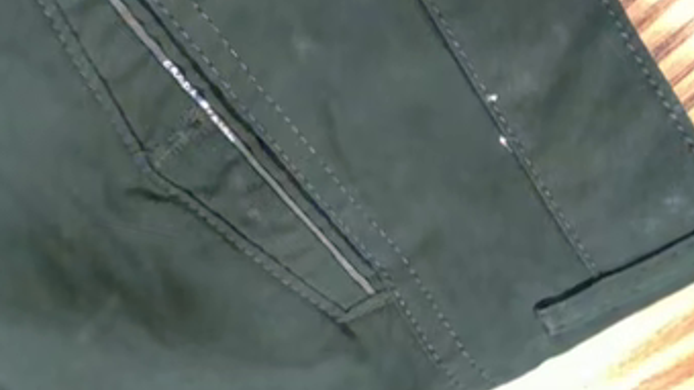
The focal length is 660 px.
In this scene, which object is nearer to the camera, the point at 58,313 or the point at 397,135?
the point at 397,135

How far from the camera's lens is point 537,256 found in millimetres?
179

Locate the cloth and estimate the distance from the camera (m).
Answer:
(68, 74), 0.173 m

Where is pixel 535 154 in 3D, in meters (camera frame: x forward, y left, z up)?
(0.168, -0.047, 0.010)

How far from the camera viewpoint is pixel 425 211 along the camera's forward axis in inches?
7.00

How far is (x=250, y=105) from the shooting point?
17.1cm

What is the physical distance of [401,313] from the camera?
0.19m

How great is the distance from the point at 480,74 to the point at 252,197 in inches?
2.69

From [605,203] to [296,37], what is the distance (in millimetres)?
87

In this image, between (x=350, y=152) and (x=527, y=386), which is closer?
(x=350, y=152)

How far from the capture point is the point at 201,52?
6.56 inches

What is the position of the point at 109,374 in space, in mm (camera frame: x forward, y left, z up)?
(214, 79, -59)

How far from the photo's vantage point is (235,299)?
0.644ft

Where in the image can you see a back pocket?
(211, 137)

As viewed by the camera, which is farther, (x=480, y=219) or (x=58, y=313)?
(x=58, y=313)

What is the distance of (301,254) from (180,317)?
4.6cm

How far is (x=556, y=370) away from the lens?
7.68 inches

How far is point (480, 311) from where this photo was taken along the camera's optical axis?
0.619ft

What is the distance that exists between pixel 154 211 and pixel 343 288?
59mm
